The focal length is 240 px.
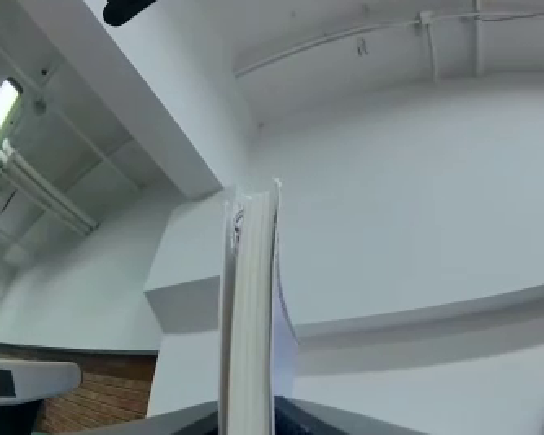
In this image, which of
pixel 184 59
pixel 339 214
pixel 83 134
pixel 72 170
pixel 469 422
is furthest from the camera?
pixel 72 170

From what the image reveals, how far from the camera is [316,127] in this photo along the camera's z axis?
167.4 cm

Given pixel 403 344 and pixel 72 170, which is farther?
pixel 72 170

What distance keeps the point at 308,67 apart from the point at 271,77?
27.4 centimetres

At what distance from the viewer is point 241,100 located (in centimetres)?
183.5

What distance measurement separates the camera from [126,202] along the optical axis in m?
2.513

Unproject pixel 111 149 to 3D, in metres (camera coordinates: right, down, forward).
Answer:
(-1.559, -0.743, 2.211)

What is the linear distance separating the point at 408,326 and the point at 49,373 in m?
0.962

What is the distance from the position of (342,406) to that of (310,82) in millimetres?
1982

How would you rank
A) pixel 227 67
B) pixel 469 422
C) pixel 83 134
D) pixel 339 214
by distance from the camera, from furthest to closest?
1. pixel 83 134
2. pixel 227 67
3. pixel 339 214
4. pixel 469 422

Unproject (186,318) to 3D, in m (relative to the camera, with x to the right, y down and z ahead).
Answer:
(-0.351, 0.400, 0.903)

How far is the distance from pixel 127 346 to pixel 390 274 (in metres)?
1.316

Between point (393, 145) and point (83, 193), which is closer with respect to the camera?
point (393, 145)

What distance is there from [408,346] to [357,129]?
122.7cm

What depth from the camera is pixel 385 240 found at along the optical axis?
875mm

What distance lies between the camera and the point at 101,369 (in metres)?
1.219

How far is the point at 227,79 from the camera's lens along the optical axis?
66.92 inches

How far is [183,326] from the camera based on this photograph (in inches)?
36.08

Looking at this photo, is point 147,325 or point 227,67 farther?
point 227,67

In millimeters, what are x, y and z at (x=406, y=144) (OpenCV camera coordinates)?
(686, -400, 1215)

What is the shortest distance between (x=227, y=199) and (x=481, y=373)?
47.63 inches

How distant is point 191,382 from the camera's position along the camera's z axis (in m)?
0.738

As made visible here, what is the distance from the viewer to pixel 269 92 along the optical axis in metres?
1.863
